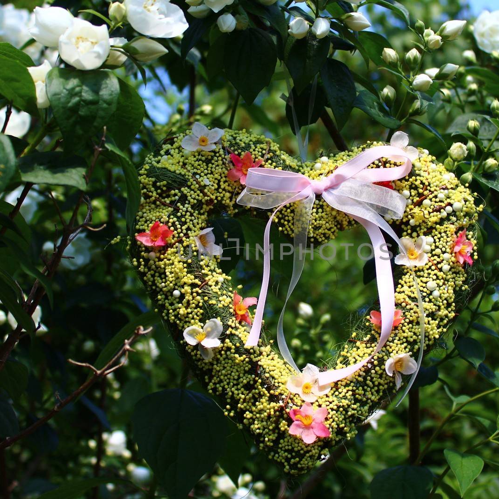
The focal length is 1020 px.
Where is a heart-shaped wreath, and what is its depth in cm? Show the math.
Location: (225, 312)
Edge pixels: (141, 204), (437, 336)
Span in the image = √((437 - 141)² + (336 - 204)²) = 324 px
Physical span ≈ 23.4 cm
Depth = focal length · physical span / span in the image = 1020 · 23.4 / 324 = 73.7 cm
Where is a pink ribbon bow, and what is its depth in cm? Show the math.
Location: (345, 199)
Edge pixels: (298, 370), (354, 157)
Span in the image = √((354 - 298)² + (370 - 157)²) = 220 px
Physical span ≈ 16.1 cm
Depth = focal length · physical span / span in the image = 1020 · 16.1 / 220 = 74.6 cm
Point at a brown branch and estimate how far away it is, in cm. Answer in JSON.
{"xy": [70, 396], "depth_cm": 70.0}
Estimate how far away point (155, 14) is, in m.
0.69
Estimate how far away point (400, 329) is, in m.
0.73
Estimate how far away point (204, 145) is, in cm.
75.3
